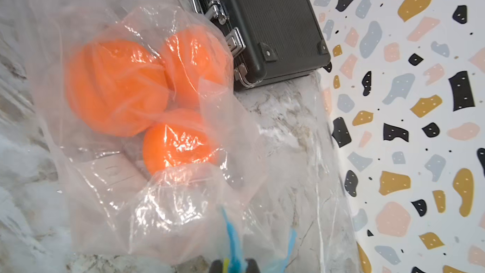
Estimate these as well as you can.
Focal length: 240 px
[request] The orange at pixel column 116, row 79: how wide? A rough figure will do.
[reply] 8 centimeters.
